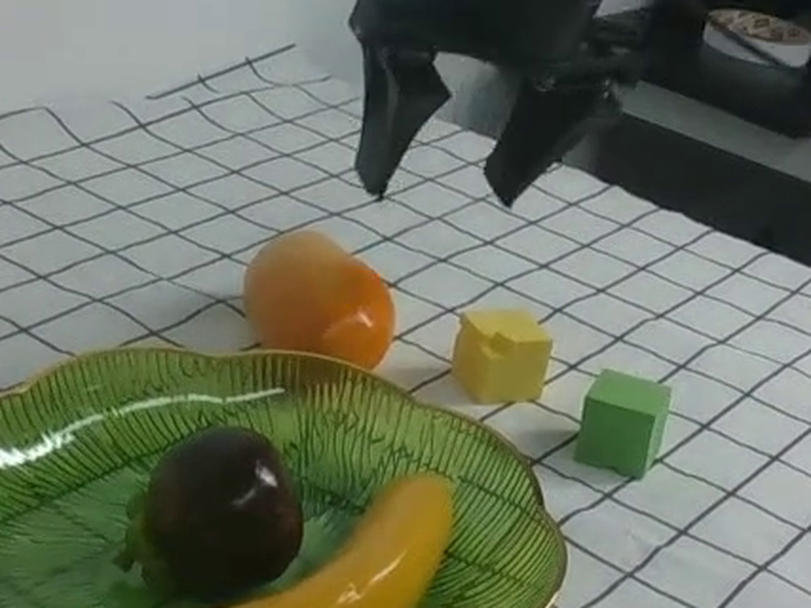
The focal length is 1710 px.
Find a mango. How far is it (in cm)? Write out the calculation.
Position in the image: (320, 303)
Opposite edges: (246, 280), (397, 311)
Span in pixels = √((397 - 246)² + (311 - 280)²) = 154 px
Actual span ≈ 7.6 cm
Distance from the camera = focal length × actual span / span in pixels = 1710 × 7.6 / 154 = 84.4 cm
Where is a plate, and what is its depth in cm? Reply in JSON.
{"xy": [21, 489], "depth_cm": 70.8}
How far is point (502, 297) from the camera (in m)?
1.012
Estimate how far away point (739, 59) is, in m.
1.504
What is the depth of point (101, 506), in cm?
72.4
